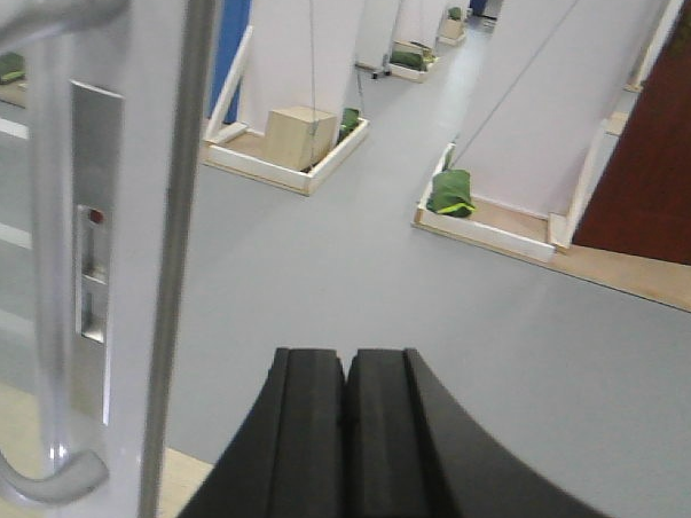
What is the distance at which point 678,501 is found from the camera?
59.49 inches

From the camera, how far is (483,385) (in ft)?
5.745

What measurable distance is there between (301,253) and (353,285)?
10.14 inches

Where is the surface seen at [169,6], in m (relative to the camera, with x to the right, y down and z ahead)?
(-0.077, -0.111, 0.247)

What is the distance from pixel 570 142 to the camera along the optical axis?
272.8cm

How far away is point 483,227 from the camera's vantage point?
99.58 inches

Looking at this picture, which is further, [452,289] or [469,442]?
[452,289]

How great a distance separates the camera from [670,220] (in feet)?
8.630

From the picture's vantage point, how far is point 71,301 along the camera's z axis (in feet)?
1.021

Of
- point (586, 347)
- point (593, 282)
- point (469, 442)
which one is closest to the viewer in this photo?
point (469, 442)

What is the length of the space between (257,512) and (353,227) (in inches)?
94.76

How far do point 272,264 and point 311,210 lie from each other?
51.4cm

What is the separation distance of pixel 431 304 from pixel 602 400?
0.623 metres

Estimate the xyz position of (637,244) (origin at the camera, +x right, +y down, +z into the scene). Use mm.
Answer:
(1377, -69, 2704)

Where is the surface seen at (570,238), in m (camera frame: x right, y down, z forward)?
(1.035, -0.093, 2.637)

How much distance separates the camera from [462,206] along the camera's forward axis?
2.518 m

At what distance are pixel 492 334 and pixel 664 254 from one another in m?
1.263

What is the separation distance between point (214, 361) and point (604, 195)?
192.8 cm

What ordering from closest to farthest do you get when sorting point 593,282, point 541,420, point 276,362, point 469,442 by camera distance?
1. point 469,442
2. point 276,362
3. point 541,420
4. point 593,282

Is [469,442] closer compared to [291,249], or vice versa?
[469,442]

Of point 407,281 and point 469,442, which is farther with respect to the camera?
point 407,281

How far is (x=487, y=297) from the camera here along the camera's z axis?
2.190 m

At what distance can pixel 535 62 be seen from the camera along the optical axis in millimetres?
2600
